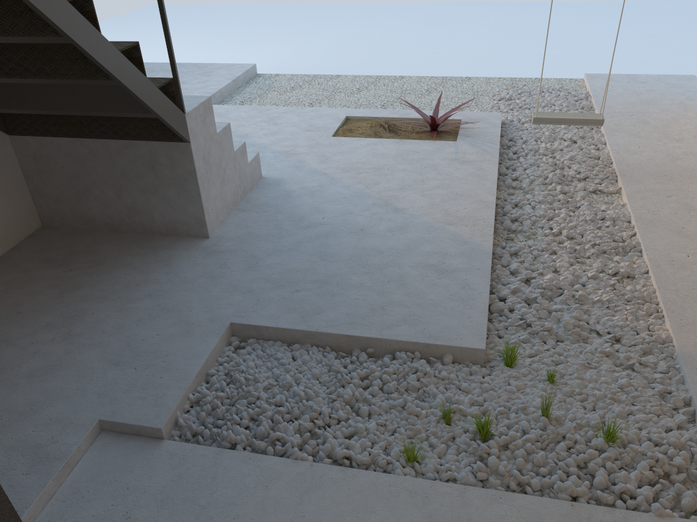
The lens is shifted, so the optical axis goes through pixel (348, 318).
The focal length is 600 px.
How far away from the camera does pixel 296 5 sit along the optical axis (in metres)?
15.3

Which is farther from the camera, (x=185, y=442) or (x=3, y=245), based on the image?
(x=3, y=245)

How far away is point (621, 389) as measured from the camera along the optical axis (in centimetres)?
252

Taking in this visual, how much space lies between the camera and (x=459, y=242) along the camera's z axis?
11.2 feet

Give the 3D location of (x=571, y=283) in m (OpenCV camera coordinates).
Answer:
(1.17, -0.18, 3.15)

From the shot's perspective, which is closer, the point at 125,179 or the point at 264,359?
the point at 264,359

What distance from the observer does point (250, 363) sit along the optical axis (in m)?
2.70

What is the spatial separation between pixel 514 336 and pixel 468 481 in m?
0.91

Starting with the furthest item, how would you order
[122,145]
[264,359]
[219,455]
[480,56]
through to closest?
[480,56]
[122,145]
[264,359]
[219,455]

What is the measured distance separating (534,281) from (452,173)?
1326 mm

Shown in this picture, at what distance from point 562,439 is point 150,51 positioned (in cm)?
1174

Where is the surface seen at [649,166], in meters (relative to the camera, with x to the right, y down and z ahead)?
(2.17, -1.09, 4.33)

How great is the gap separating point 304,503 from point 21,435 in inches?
45.3

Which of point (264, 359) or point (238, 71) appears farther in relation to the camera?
point (238, 71)

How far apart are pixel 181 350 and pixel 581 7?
14.1 metres

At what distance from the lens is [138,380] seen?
8.37 ft

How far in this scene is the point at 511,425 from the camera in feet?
7.75

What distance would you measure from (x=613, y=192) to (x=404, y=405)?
2552 mm

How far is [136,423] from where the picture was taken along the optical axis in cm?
234

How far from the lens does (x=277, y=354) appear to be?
276cm

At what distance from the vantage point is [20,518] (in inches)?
78.9

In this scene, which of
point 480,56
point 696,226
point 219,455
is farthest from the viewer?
point 480,56

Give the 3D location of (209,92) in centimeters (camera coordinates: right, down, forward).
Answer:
(-143, -231, 617)
